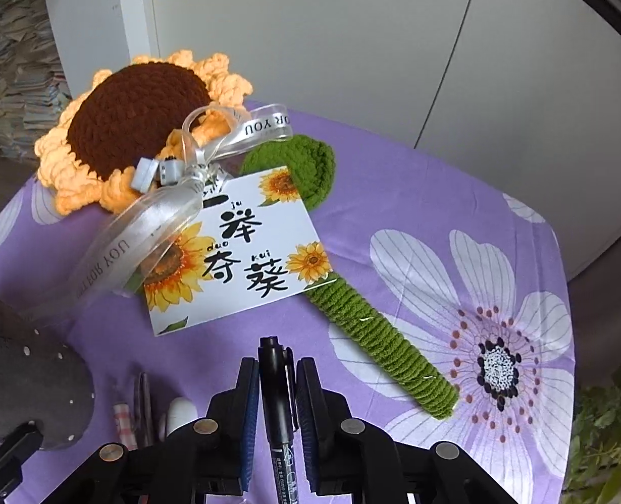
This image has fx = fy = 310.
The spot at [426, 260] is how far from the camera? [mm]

It's roughly 237 millimetres from the lens.

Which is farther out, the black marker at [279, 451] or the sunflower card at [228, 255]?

I'd go with the sunflower card.

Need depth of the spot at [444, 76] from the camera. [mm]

Around 413 millimetres.

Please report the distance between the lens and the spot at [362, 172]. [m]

Close to 0.283 metres.

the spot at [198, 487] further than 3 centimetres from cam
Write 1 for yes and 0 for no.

1

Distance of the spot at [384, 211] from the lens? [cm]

Roughly 26.1 centimetres.

